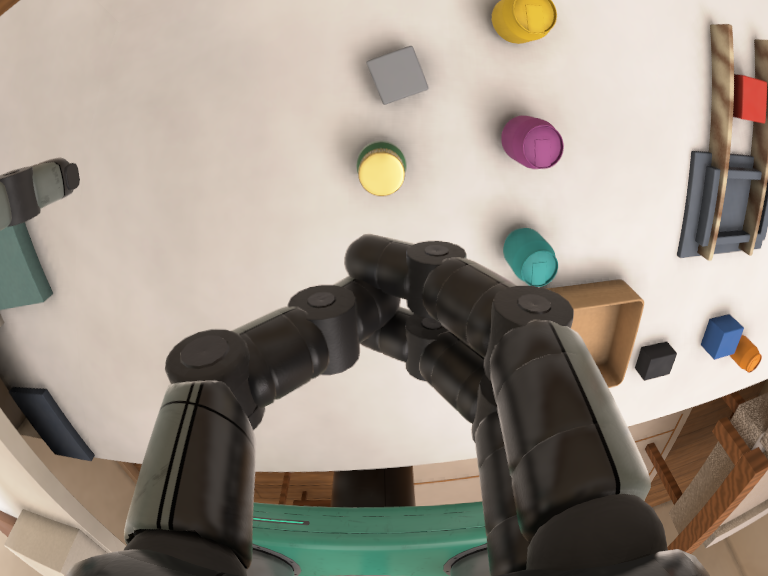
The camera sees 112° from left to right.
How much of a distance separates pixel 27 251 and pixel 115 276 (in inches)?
5.86

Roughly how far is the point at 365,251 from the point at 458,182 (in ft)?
0.90

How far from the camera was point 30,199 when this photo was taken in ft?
0.33

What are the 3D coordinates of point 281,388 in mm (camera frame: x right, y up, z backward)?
(-24, -24, -89)

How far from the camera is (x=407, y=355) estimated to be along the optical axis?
11.7cm

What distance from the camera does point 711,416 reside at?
1.72 m

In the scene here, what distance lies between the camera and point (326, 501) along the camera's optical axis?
64.64 inches

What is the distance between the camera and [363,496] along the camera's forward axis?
0.64 metres

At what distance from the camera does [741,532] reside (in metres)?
1.59

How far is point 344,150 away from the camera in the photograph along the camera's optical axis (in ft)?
1.12

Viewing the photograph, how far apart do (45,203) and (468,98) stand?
324 mm

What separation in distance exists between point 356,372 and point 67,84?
0.48 m

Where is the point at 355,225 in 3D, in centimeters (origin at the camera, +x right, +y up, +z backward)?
(-2.8, 6.1, -37.7)

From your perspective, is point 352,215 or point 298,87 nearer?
point 298,87

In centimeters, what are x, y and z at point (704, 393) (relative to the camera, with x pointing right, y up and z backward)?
(57.3, -18.9, -52.1)

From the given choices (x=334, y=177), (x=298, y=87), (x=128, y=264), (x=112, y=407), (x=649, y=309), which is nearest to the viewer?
(x=298, y=87)

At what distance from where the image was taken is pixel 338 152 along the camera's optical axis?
0.34 meters

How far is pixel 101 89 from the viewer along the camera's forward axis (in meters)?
0.29

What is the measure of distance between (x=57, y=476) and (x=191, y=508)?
2.13 m

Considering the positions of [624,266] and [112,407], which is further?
[112,407]

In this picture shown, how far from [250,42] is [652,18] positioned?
15.54 inches

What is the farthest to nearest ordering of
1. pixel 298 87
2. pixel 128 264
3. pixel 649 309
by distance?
1. pixel 649 309
2. pixel 128 264
3. pixel 298 87

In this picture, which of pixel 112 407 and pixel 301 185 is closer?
pixel 301 185
